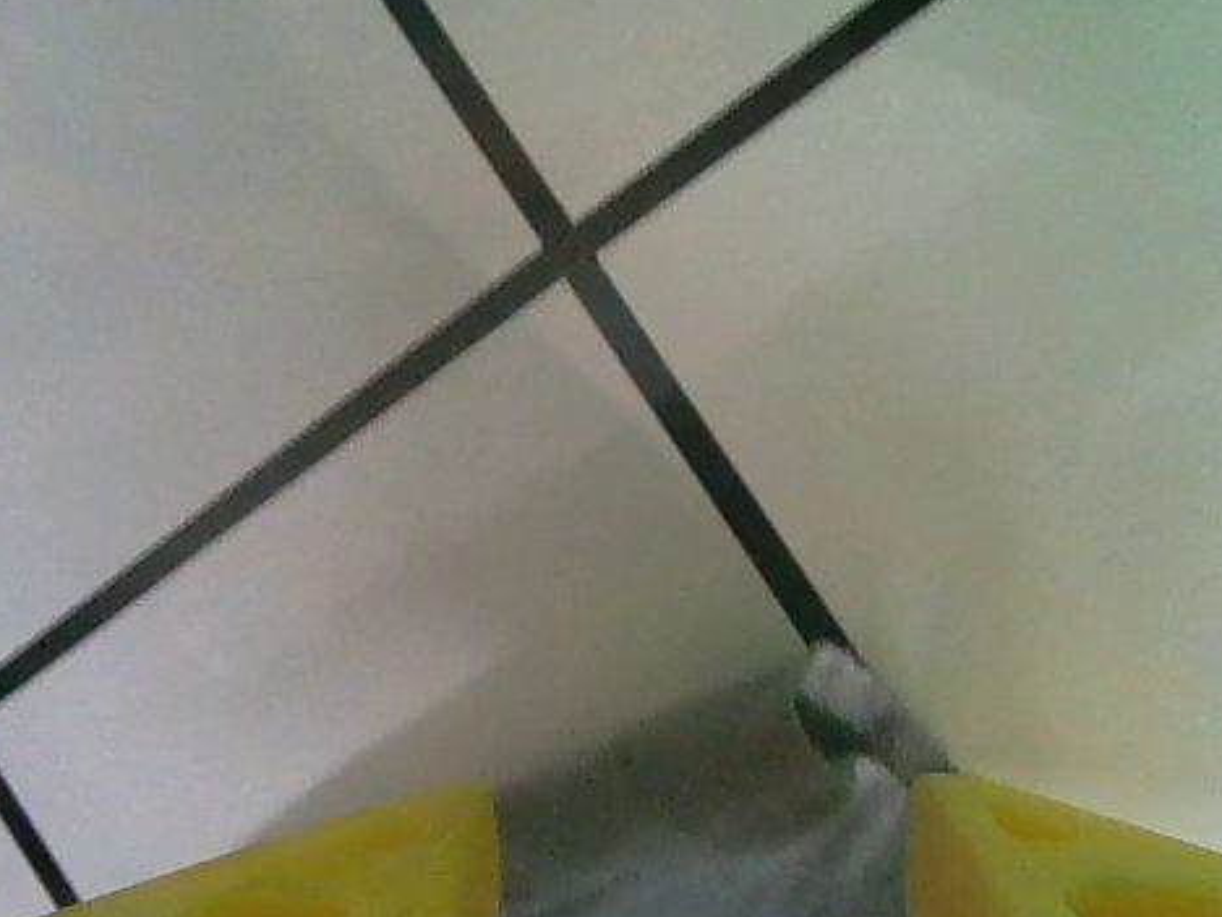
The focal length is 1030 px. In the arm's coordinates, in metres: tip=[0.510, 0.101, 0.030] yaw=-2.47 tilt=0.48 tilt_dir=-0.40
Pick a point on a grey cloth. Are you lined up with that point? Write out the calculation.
Grey cloth: pixel (706, 913)
Going straight down, the gripper lands at: (731, 781)
Error right in the picture ~ -0.003 m
Error up in the picture ~ -0.015 m
Picture right, in the arm's axes = (cos(yaw), sin(yaw)) = (cos(-2.47), sin(-2.47)) = (-0.783, -0.622)
Picture up, in the arm's axes = (-sin(yaw), cos(yaw)) = (0.622, -0.783)
Move = error right * picture right + error up * picture up = -0.003 * (-0.783, -0.622) + (-0.015) * (0.622, -0.783) = (-0.007, 0.014) m
Target = tip + move = (0.510, 0.101) + (-0.007, 0.014) = (0.503, 0.115) m
Distance to move = sqrt((-0.007)**2 + 0.014**2) = 0.016 m
Lined up (within 0.02 m)? 0.016 < 0.02, so yes
